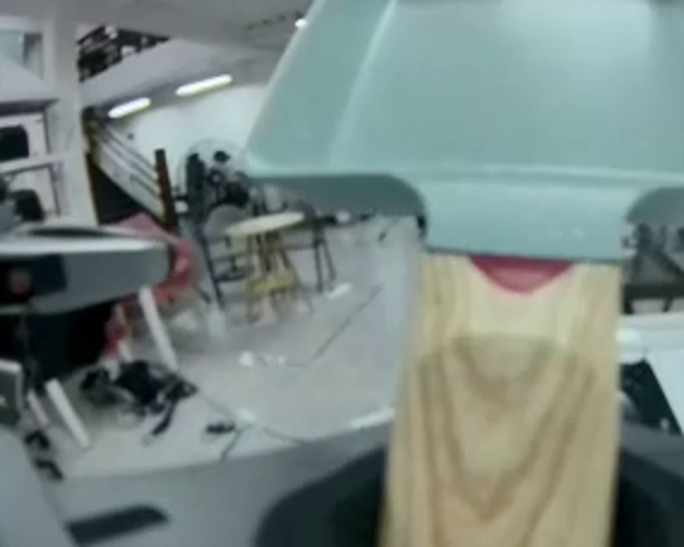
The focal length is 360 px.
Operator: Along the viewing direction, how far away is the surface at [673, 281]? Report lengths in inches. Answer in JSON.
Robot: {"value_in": 34.2}
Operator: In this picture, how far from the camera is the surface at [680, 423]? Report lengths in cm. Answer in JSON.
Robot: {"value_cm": 25.8}
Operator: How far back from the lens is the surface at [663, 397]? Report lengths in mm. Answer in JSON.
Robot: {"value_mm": 302}
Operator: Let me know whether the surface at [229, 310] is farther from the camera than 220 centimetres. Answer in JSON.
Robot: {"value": true}
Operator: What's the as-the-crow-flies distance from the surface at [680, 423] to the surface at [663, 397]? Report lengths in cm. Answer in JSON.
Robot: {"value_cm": 5.1}
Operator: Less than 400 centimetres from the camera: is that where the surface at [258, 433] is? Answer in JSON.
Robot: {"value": true}
